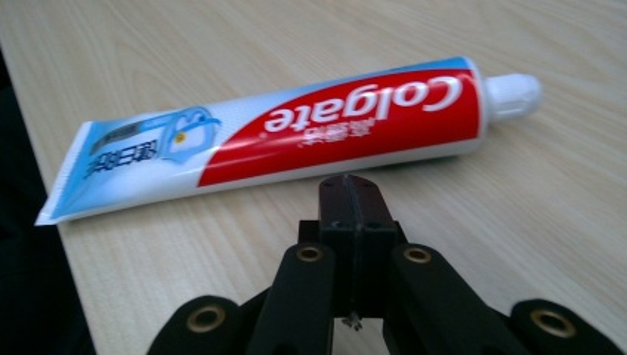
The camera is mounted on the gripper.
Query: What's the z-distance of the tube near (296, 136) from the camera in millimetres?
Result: 124 millimeters.
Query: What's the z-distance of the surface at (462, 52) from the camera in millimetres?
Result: 171 millimeters.
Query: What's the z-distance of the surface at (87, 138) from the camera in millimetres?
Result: 157 millimeters.
